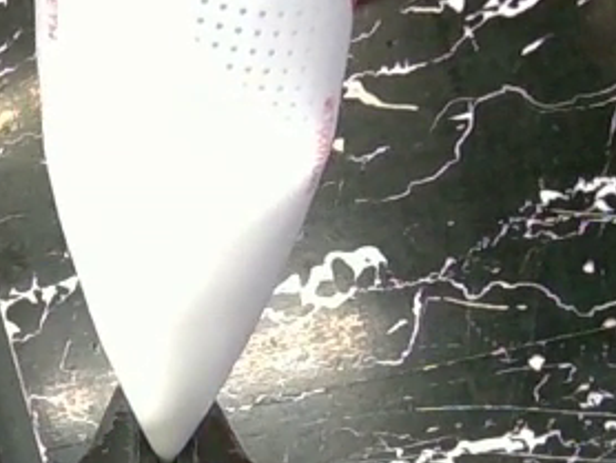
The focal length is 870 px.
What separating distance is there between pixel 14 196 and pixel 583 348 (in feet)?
0.956

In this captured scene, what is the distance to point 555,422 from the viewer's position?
416 mm

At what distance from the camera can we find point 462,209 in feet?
1.373

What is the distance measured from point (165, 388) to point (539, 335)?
33.8 centimetres

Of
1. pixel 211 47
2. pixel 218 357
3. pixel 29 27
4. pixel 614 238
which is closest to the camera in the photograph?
pixel 211 47

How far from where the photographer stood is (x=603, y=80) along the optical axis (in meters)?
0.410

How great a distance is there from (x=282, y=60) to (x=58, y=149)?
0.028m

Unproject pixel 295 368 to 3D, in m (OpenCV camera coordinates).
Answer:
(-0.007, 0.068, 0.431)

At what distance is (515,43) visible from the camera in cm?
41.4

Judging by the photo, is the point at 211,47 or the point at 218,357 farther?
the point at 218,357

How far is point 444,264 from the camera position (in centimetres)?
42.0

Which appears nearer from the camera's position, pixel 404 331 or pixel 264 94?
pixel 264 94

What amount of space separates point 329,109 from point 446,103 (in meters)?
0.332

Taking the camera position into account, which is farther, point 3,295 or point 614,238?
point 3,295

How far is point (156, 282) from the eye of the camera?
0.096m

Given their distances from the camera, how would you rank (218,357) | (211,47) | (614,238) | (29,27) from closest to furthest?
(211,47) < (218,357) < (614,238) < (29,27)

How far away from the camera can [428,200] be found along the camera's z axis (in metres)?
0.420

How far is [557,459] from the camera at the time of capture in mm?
416

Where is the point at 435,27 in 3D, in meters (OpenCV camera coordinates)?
(0.057, -0.093, 0.418)

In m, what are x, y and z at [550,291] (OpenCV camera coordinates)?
(0.109, 0.028, 0.415)

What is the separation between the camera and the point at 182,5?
80 millimetres
